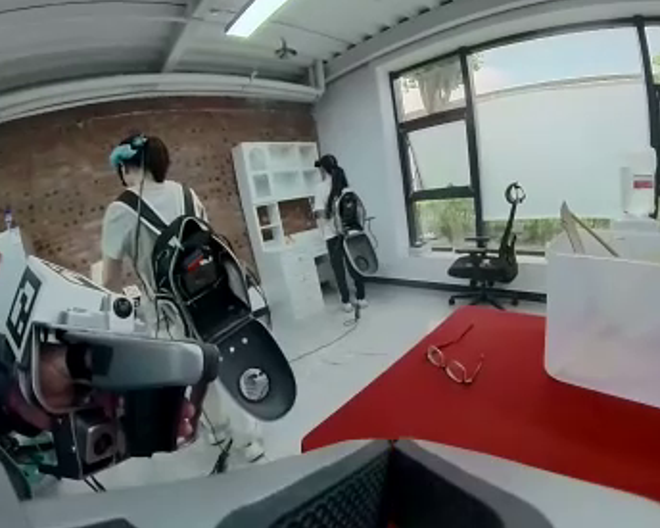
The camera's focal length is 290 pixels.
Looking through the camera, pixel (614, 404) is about 0.3 metres away.
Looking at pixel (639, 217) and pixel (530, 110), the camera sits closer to pixel (639, 217).
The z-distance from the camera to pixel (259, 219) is 3.5 metres.
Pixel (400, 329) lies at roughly 2.5 metres from the camera.
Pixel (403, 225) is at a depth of 3.7 metres.
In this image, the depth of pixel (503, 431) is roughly 0.3 metres.
